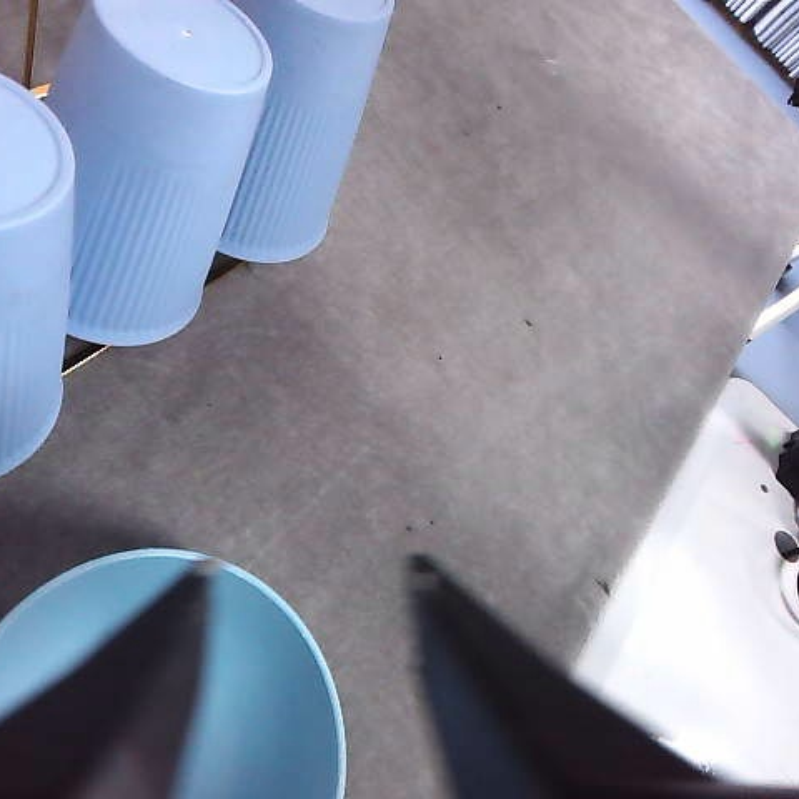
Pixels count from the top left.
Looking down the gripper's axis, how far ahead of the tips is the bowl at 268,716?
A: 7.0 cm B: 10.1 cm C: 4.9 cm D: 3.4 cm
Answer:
B
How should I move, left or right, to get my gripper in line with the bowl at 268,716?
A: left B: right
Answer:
A
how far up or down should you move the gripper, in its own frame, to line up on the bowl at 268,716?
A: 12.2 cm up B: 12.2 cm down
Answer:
B
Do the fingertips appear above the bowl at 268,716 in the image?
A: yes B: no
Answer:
A
